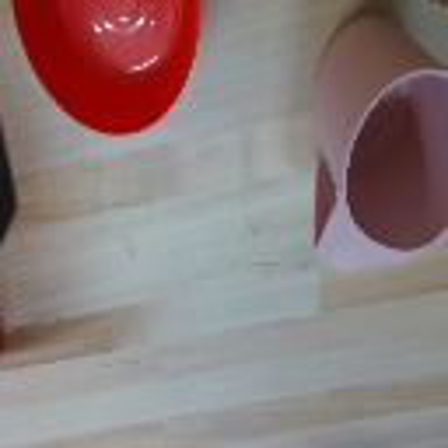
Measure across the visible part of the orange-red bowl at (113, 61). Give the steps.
Actual span ≈ 10.1 cm
Opposite edges: (33, 66), (190, 66)
Span in pixels = 190 - 33 = 157 px
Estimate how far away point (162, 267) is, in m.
0.370
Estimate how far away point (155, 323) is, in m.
0.389
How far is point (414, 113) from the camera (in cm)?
31.2
